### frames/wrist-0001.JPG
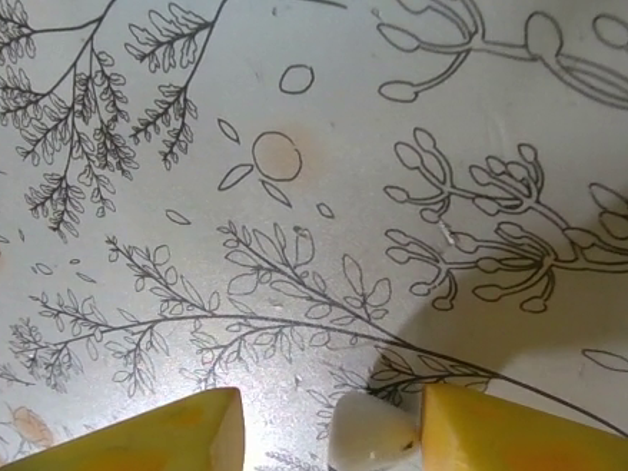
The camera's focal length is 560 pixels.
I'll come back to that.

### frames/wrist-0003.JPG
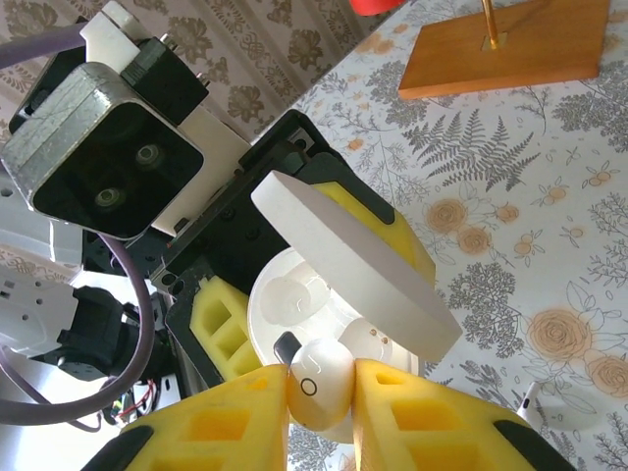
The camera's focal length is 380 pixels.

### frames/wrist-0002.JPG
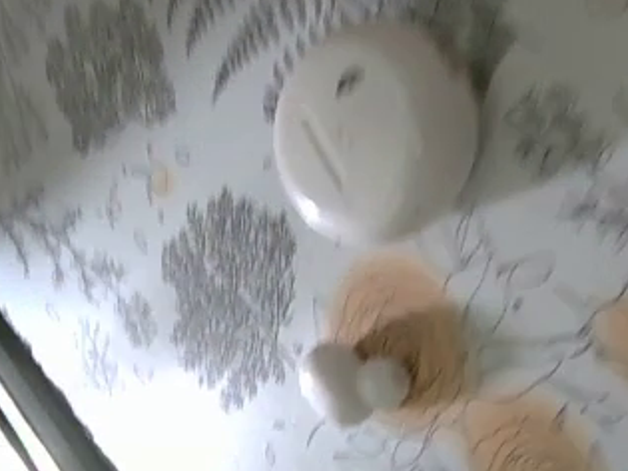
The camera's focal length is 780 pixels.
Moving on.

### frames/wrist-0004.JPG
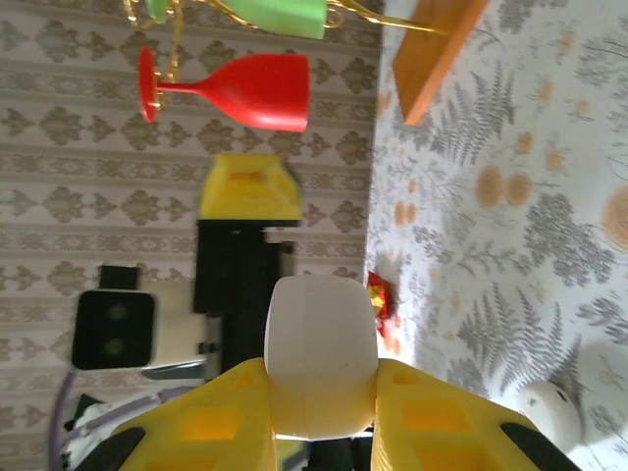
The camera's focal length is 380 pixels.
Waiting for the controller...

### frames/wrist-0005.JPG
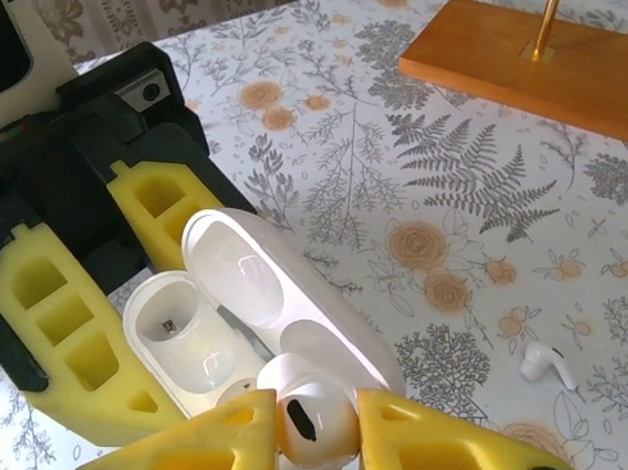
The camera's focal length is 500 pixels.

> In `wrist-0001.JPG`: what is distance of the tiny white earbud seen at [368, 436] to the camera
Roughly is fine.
10 centimetres
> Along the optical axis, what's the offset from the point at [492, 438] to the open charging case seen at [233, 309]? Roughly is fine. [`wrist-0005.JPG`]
4 centimetres
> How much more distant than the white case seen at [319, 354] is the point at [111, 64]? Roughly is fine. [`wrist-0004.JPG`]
60 centimetres
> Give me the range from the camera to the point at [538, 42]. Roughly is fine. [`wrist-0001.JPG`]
7 centimetres
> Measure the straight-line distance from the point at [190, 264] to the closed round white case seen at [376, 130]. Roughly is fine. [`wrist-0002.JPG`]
10 centimetres
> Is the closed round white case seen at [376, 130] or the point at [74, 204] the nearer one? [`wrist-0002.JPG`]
The closed round white case seen at [376, 130]
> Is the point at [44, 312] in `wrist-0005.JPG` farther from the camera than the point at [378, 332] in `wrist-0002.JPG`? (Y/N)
N
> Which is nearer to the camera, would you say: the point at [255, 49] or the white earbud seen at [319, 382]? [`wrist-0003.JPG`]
The white earbud seen at [319, 382]
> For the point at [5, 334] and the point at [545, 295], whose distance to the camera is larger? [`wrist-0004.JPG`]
The point at [5, 334]
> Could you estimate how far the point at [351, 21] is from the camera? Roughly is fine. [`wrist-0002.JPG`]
19 centimetres
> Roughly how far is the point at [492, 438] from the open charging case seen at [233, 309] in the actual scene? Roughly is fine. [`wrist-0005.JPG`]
6 centimetres
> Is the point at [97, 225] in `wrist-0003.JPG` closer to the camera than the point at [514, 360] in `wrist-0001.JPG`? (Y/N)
N
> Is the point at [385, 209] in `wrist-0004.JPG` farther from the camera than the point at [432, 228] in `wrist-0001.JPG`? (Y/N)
Y
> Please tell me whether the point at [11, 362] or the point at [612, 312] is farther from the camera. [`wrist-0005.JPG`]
The point at [612, 312]
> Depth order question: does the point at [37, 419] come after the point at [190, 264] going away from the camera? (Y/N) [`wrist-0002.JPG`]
Y
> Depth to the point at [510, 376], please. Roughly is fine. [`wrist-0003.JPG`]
29 centimetres
